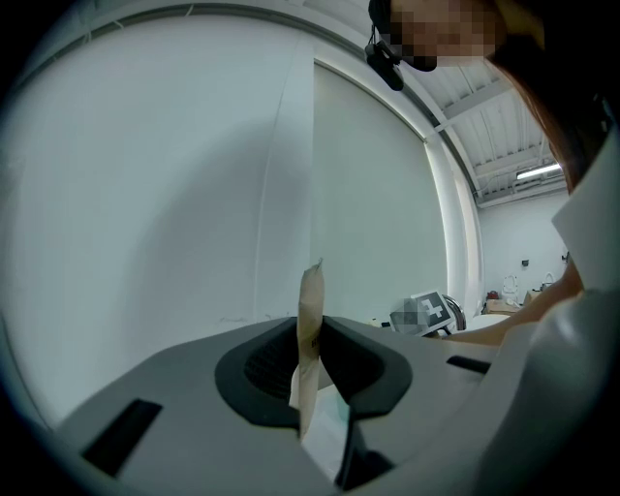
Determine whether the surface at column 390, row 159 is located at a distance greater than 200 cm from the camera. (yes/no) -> no
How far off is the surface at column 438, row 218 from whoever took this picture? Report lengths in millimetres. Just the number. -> 1091
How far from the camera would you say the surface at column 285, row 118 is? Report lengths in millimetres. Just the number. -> 289
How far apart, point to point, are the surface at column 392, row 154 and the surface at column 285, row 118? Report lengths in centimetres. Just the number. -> 88
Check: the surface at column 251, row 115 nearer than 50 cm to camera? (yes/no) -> yes
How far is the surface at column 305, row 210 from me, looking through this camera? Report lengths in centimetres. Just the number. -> 28
